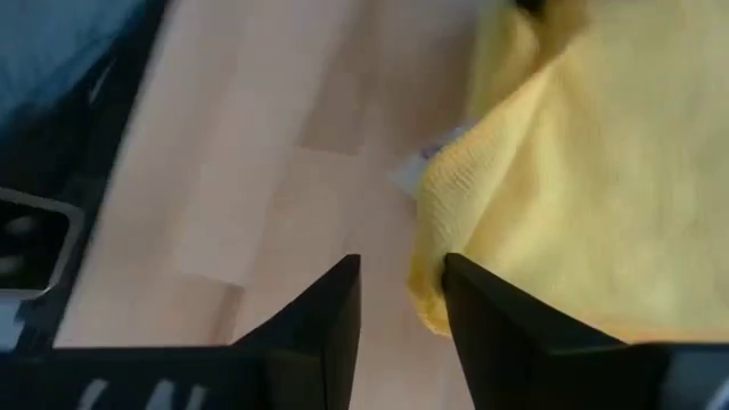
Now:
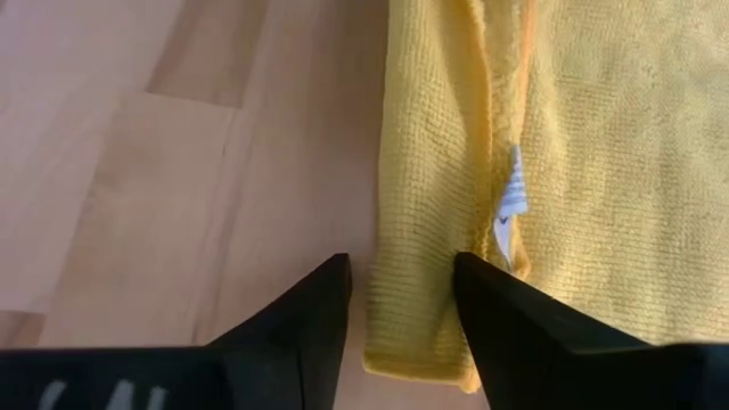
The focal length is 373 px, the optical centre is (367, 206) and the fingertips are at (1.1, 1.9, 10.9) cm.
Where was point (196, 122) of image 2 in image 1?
[328, 165]
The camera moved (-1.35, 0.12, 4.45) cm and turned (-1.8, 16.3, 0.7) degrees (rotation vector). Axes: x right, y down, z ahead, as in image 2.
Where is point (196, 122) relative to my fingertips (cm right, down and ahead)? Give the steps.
Match in image 1: (328, 165)
Lens distortion: small
Without the rotation = (328, 165) rotated by (1.8, -16.3, -0.7) degrees = (213, 151)
Parallax in y = 151 − 122 = 29 px
Pixels from centre = 151 − 206 = -55 px
Depth = (focal length × move down − pixels from centre × move ahead) / parallax = (373 × 0.12 − (-55) × 4.45) / 29 = (44.76 − (-244.75)) / 29 = 289.51 / 29 = 10.0 cm
Right of the camera = (x − centre x) × depth / focal length = (196 − 367) × 10.0 / 373 = -4.6 cm
Down from the camera = (y − centre y) × depth / focal length = (122 − 206) × 10.0 / 373 = -2.3 cm
From the fingertips = (right, down, depth) − fingertips = (-4.6, -2.3, 10.0) − (1.1, 1.9, 10.9) = (-5.7, -4.2, -0.9) cm
Is that point where the fingertips would close? no
